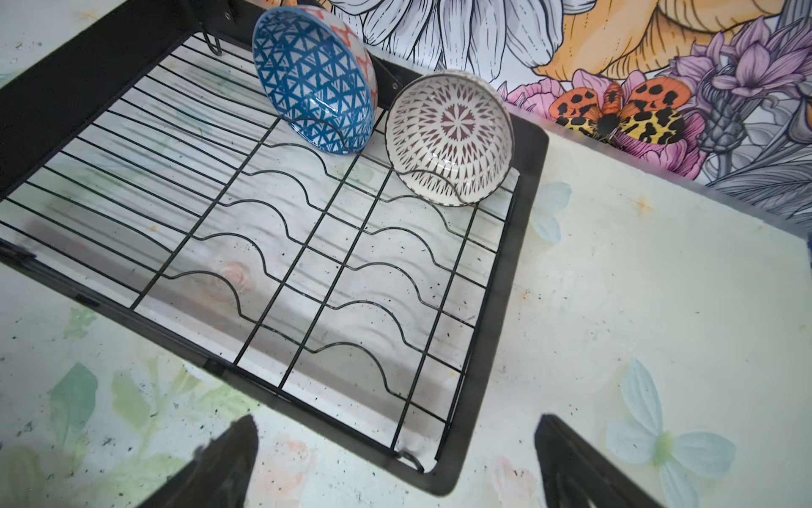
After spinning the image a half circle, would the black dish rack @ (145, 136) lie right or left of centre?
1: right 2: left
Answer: 1
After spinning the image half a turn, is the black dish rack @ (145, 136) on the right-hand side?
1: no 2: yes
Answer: 2
